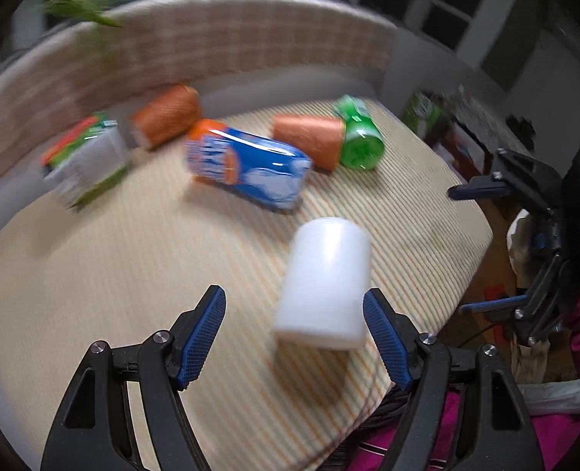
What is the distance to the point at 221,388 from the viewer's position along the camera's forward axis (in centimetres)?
16.0

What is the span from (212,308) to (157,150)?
0.846ft

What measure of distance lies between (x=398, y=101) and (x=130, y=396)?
0.907 meters

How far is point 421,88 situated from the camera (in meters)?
0.609

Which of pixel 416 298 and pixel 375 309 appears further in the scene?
pixel 416 298

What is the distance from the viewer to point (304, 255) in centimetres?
17.2

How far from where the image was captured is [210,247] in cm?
21.8

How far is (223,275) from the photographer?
20.9 cm

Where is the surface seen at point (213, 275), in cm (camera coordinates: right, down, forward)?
(-7.0, 3.7, 20.6)

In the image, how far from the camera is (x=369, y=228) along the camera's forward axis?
0.885ft

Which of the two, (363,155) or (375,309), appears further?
(363,155)

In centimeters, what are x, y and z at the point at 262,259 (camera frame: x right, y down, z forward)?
(-2.6, 2.3, 22.4)

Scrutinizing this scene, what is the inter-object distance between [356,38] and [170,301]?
0.519 meters

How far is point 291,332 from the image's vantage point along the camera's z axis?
0.471 feet

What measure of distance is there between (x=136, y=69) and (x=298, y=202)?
27.4 centimetres

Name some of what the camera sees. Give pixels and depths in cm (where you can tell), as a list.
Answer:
- white cup [326, 286]: 15.2 cm
- carton [85, 160]
- green bottle [358, 145]: 27.7 cm
- striped tablecloth [138, 279]: 18.6 cm

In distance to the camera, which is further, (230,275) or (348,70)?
(348,70)

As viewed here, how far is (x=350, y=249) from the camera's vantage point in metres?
0.168
